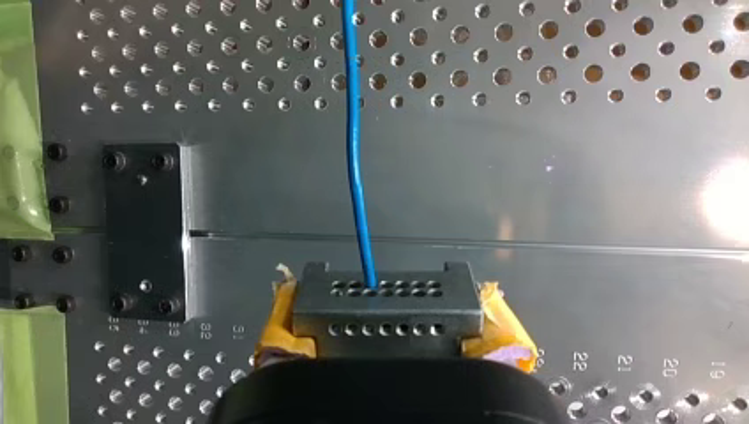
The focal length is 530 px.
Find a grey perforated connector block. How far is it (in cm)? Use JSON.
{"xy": [407, 318], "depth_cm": 11.4}
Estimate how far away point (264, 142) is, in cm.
28.2
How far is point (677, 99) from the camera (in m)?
0.24
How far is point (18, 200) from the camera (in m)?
0.32
